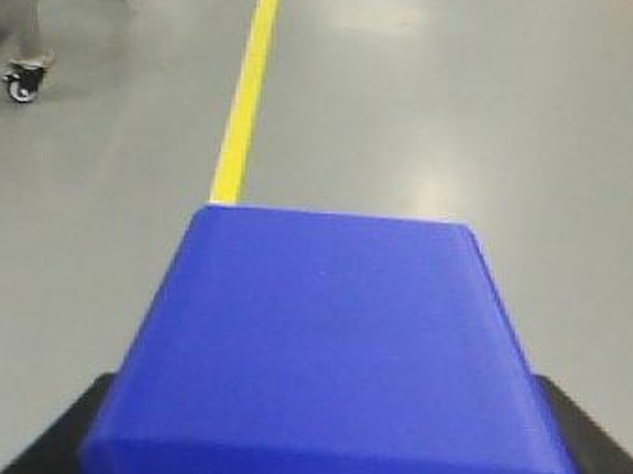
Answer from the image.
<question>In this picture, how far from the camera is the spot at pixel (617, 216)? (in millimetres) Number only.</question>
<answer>1947</answer>
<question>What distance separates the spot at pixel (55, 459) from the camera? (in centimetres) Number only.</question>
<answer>9.5</answer>
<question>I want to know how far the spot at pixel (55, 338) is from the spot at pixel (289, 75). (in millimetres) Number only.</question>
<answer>1065</answer>
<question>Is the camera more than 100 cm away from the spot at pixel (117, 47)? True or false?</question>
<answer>true</answer>
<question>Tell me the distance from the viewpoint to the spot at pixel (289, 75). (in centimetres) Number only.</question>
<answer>235.9</answer>
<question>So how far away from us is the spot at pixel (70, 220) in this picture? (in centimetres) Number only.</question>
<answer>180.5</answer>
